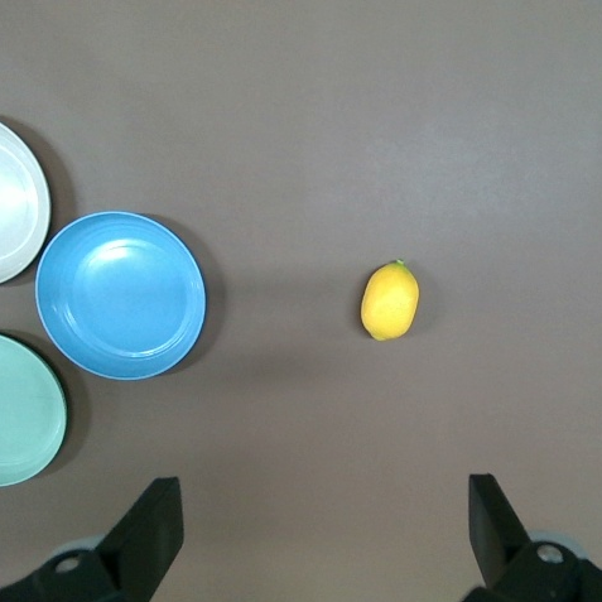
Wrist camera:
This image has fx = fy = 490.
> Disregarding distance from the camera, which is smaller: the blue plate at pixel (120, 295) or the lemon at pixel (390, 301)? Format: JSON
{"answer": "lemon"}
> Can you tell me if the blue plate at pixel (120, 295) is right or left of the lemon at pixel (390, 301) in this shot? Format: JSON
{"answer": "left"}
